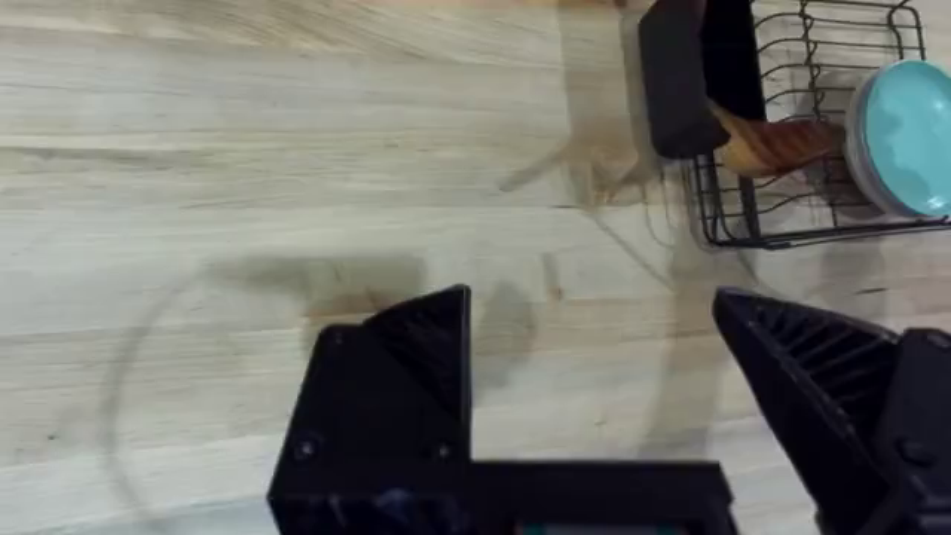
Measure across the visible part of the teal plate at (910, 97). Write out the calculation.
True span: about 16.1 cm
Edges: (907, 61), (907, 205)
Span in the image = 205 - 61 = 144 px
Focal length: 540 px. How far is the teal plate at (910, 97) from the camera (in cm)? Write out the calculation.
Depth = focal length * true span / span in the image = 540 * 16.1 / 144 = 60.4 cm
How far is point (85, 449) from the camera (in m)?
0.397
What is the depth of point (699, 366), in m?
0.562
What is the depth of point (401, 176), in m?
0.485
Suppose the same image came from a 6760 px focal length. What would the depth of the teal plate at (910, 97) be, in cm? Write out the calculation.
Depth = focal length * true span / span in the image = 6760 * 16.1 / 144 = 755.8 cm
